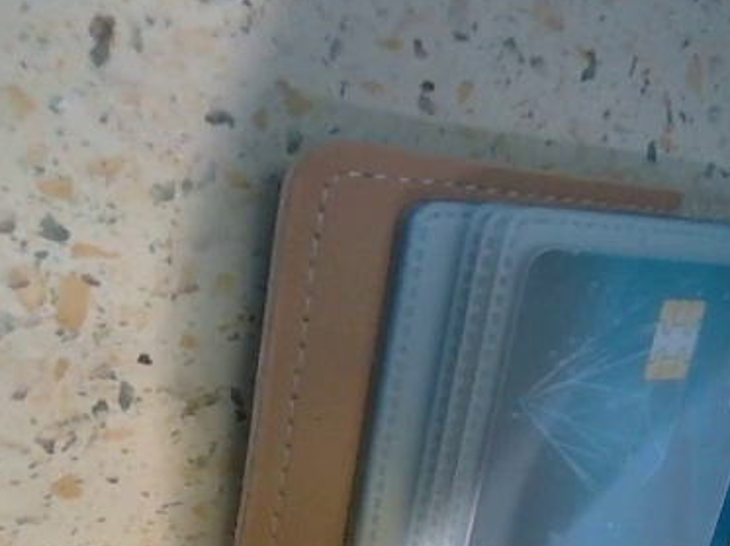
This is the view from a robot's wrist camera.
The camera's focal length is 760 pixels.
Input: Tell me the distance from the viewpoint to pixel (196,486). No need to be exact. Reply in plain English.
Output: Depth: 9cm.
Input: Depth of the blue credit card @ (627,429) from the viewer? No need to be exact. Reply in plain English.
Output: I'd say 10cm.
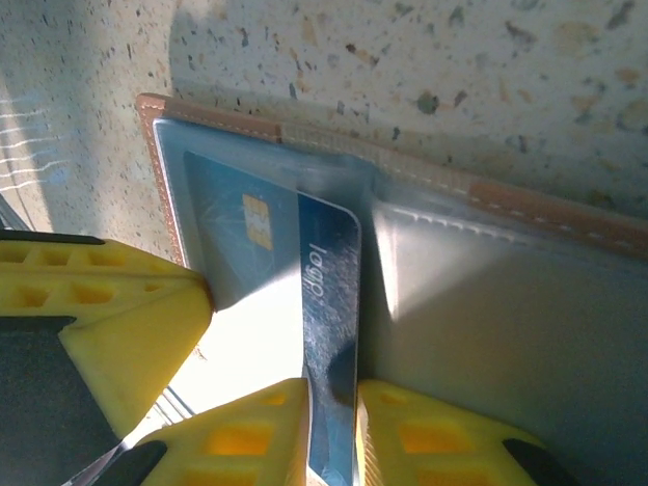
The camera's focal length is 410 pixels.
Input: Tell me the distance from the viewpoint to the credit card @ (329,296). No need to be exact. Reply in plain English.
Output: Depth: 8cm.
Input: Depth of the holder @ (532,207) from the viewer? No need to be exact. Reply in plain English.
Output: I'd say 6cm.
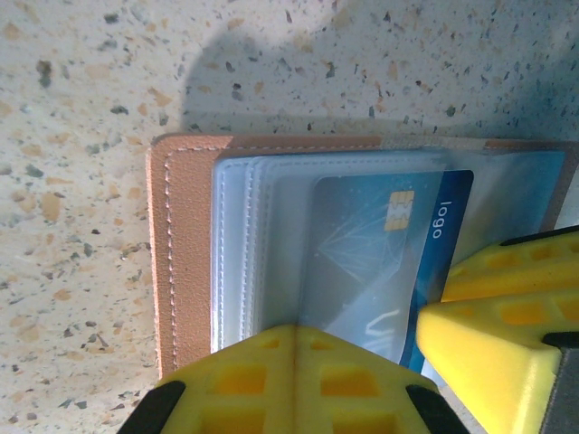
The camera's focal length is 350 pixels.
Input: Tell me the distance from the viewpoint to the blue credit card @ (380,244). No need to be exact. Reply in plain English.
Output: Depth: 10cm.
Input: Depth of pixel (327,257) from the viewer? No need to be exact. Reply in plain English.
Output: I'd say 9cm.
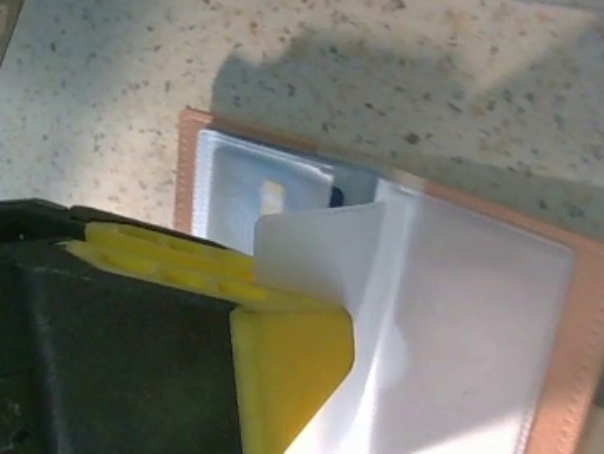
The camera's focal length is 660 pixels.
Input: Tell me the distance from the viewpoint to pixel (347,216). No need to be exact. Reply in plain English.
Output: Depth: 17cm.
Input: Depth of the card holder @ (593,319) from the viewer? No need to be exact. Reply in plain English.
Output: I'd say 15cm.
